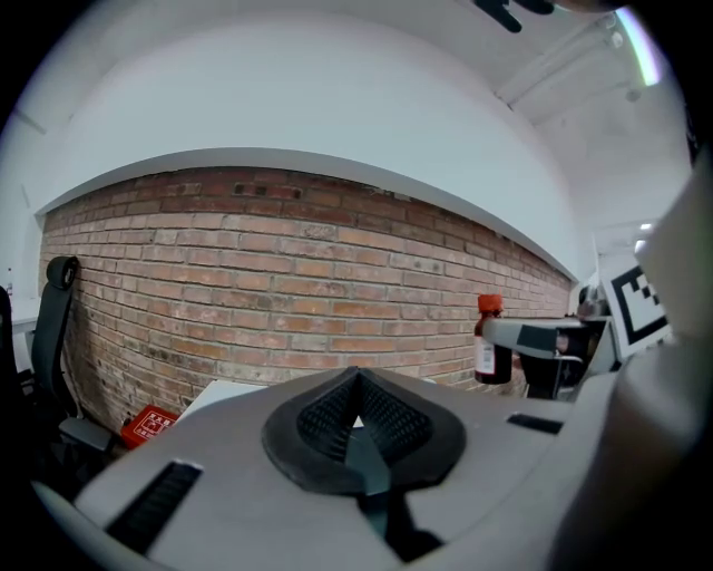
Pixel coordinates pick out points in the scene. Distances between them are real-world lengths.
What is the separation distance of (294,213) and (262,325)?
35.7 cm

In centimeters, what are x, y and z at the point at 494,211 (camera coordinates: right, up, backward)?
(54.0, 29.3, -52.0)

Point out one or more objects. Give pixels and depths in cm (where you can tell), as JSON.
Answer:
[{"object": "black office chair", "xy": [50, 336]}, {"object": "bottle", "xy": [487, 363], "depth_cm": 14.7}]

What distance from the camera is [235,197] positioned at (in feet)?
1.425

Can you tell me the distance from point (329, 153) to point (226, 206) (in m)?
0.359

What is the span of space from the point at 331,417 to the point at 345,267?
1.538ft

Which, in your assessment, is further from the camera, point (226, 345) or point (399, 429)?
point (226, 345)

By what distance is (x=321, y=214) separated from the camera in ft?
1.653

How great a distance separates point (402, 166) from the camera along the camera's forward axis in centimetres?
41.5

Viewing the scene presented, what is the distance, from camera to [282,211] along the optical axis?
47.4 centimetres

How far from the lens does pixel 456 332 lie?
2.116 ft

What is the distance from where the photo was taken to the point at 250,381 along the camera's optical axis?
1.477 ft

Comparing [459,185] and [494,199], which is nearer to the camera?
[459,185]

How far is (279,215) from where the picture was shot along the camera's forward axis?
0.472 m

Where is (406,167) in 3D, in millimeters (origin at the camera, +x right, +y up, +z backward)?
(143, 341, -417)

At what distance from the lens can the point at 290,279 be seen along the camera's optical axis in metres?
0.485

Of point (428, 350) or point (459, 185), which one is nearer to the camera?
point (459, 185)

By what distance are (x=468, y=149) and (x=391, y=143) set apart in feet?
1.246
